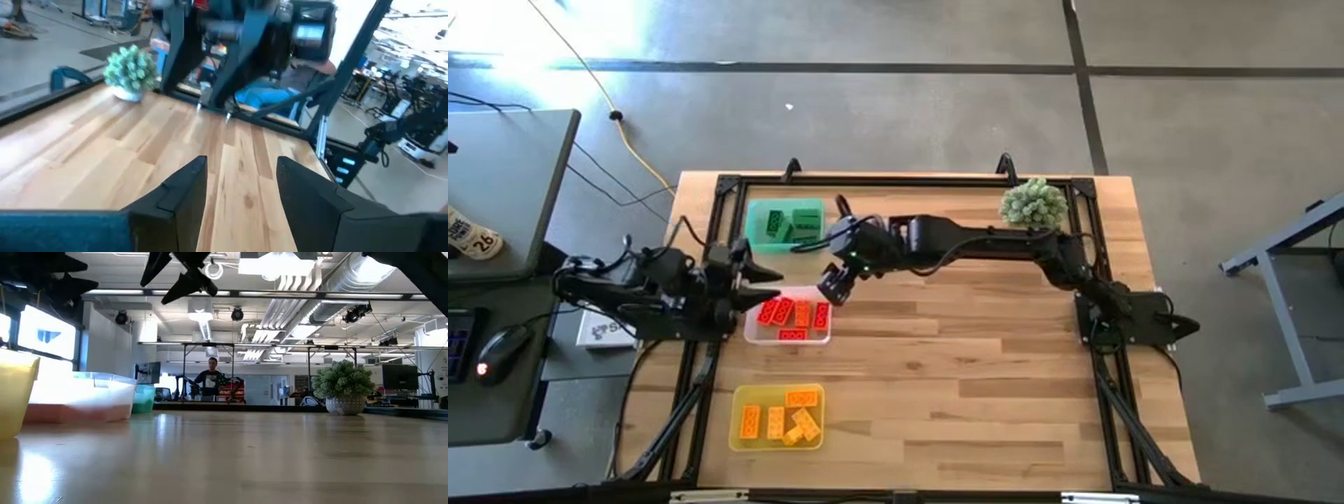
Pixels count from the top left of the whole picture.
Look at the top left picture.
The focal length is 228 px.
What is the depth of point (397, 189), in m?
2.933
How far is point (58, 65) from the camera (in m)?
3.052
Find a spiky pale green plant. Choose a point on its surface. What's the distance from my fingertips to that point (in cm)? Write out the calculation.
Where the fingertips would meet: pixel (246, 168), depth ~ 11.0 cm
Spiky pale green plant: pixel (131, 67), depth ~ 59.0 cm
Forward = object depth - fingertip depth = 59.0 - 11.0 = 48.0 cm
Right of the fingertips ~ -25.7 cm
Down from the fingertips ~ -17.8 cm
Total distance = sqrt(forward**2 + right**2 + down**2) = sqrt(48.0**2 + (-25.7)**2 + (-17.8)**2) = 57.3 cm
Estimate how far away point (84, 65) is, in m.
3.310
